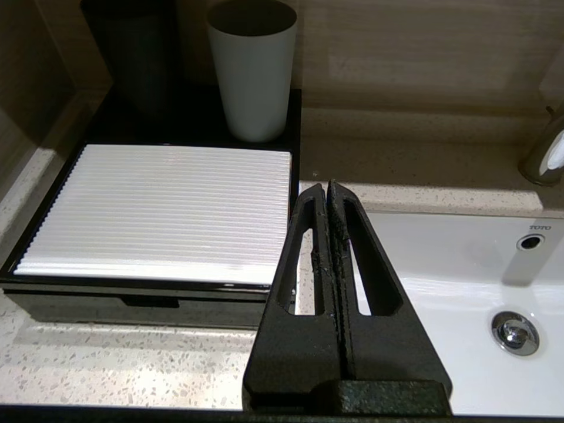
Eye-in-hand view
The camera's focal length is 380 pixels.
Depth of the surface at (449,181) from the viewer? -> about 43.3 centimeters
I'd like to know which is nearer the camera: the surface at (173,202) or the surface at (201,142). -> the surface at (173,202)
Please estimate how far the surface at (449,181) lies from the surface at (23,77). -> about 45.8 centimeters
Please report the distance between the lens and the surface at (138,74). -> about 34.8 centimeters
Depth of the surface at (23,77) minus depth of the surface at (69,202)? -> about 5.8 centimeters
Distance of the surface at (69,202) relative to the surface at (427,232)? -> about 36.6 centimeters
